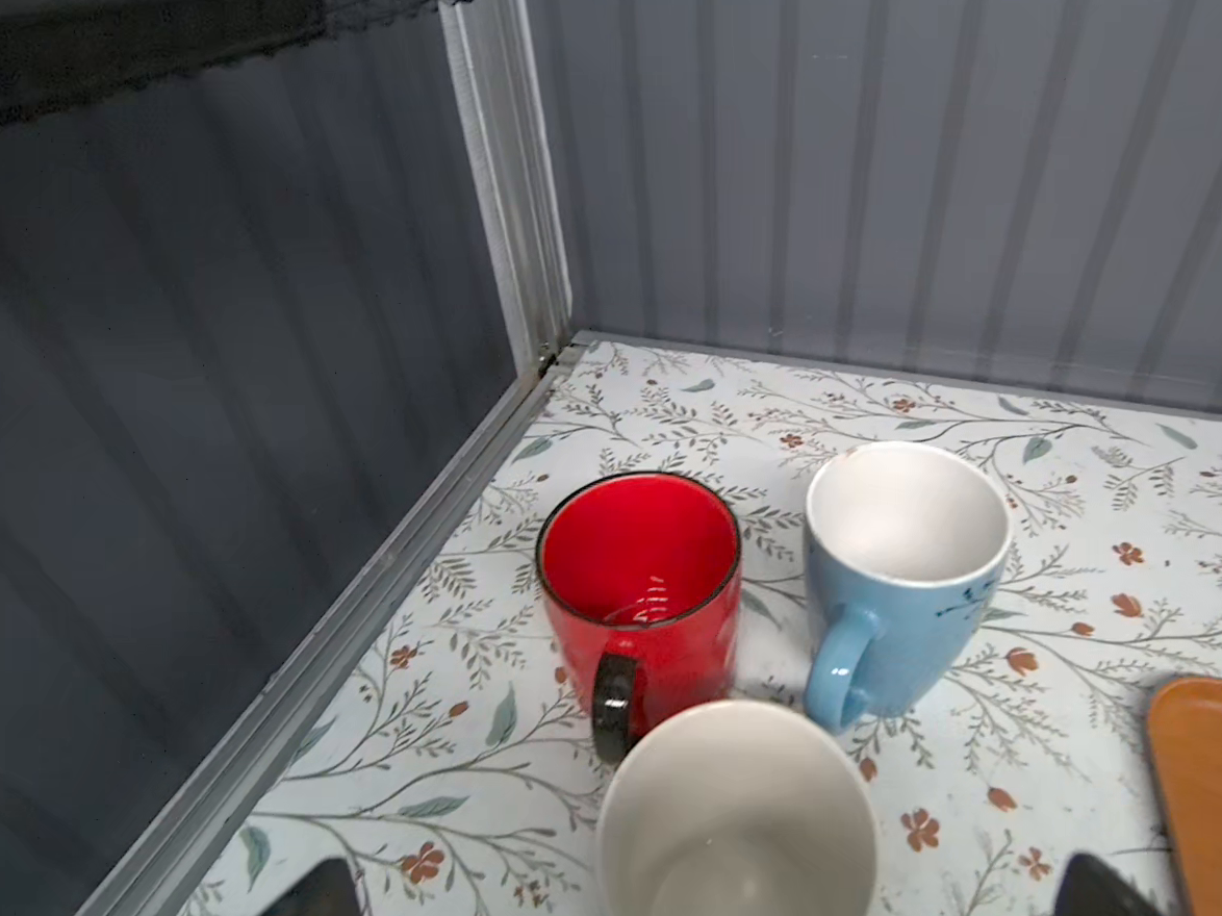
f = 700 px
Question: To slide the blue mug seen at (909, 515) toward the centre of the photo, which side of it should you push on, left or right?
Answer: Right

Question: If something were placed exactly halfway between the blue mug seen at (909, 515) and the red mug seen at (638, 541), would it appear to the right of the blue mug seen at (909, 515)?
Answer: No

